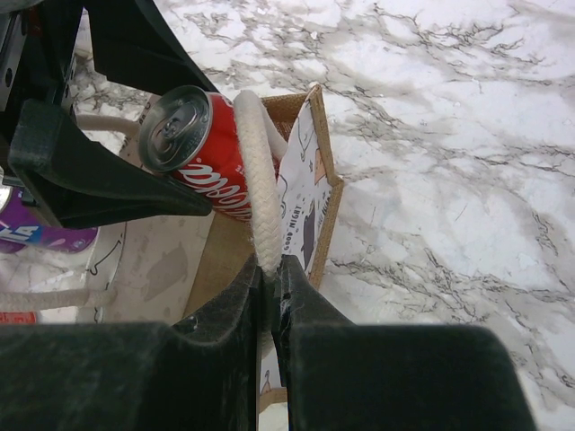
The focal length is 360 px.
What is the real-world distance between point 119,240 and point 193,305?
0.132 m

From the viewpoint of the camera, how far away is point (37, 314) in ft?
1.299

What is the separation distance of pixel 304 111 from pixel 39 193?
0.501 ft

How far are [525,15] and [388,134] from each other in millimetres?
206

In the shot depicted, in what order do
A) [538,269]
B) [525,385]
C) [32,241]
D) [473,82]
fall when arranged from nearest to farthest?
1. [525,385]
2. [538,269]
3. [32,241]
4. [473,82]

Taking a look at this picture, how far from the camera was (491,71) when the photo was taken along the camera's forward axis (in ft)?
1.233

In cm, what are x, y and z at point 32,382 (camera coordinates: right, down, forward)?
(-2.2, 1.5, 3.1)

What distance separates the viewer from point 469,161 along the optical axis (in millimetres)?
353

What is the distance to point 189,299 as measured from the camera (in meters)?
0.358

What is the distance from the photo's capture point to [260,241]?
12.4cm

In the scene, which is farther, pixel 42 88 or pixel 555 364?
pixel 555 364

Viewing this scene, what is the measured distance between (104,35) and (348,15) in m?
0.343

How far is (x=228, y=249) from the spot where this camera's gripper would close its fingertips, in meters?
0.231

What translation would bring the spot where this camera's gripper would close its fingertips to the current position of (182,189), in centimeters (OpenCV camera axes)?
(-5.1, -3.3, 4.3)

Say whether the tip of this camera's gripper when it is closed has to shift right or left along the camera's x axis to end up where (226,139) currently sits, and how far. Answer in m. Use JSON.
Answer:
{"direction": "left", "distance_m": 0.027}

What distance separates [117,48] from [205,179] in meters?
0.084

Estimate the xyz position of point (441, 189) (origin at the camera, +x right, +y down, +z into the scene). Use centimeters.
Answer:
(15.1, -2.8, 35.0)

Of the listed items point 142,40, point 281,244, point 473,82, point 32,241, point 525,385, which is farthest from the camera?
point 473,82

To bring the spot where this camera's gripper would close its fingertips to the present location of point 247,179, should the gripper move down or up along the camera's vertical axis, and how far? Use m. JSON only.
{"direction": "up", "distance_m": 0.032}

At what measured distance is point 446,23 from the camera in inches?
15.90

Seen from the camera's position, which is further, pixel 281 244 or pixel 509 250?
pixel 509 250

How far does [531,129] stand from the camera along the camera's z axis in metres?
0.349

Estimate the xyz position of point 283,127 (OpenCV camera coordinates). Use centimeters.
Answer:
(-0.4, -6.6, 26.1)

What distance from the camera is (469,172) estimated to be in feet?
1.145

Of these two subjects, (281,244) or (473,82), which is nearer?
(281,244)

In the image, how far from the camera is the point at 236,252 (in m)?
0.371

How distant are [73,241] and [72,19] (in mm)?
291
